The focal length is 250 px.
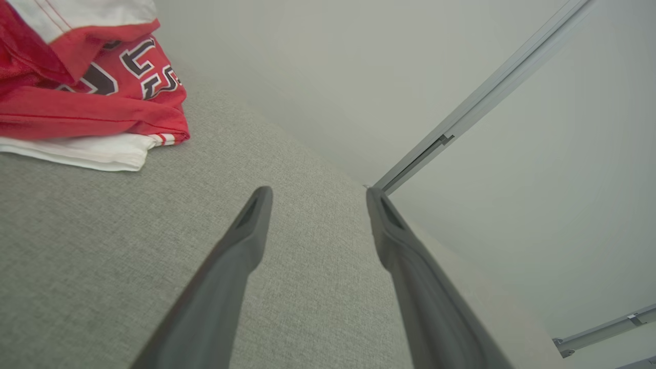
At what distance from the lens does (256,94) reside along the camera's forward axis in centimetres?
68.2

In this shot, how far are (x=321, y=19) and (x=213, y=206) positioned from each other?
53.8 cm

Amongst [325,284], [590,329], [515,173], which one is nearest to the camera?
[325,284]

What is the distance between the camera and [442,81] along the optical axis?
1.984ft

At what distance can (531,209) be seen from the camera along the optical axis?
2.410 ft

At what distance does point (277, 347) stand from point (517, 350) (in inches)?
16.99

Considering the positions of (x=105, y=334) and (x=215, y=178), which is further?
(x=215, y=178)

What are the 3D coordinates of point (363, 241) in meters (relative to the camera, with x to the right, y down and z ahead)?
(0.047, 0.082, 0.317)

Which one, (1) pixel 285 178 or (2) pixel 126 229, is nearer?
(2) pixel 126 229

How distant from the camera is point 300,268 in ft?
0.755

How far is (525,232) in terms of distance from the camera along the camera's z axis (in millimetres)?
775

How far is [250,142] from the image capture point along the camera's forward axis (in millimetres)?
323

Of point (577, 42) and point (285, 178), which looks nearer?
point (285, 178)

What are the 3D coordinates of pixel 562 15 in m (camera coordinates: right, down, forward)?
(0.508, -0.350, 0.500)

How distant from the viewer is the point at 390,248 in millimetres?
78

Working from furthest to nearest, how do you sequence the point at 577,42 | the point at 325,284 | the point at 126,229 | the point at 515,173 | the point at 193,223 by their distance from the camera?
the point at 515,173 > the point at 577,42 > the point at 325,284 > the point at 193,223 > the point at 126,229

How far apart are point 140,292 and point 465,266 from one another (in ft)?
1.753

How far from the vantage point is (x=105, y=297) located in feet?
0.452

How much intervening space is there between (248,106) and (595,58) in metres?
0.765

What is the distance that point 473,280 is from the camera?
469mm

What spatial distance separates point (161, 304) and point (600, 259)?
1205 mm

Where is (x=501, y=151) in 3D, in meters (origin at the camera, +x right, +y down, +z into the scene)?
(0.478, -0.070, 0.668)

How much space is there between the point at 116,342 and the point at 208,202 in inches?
4.46
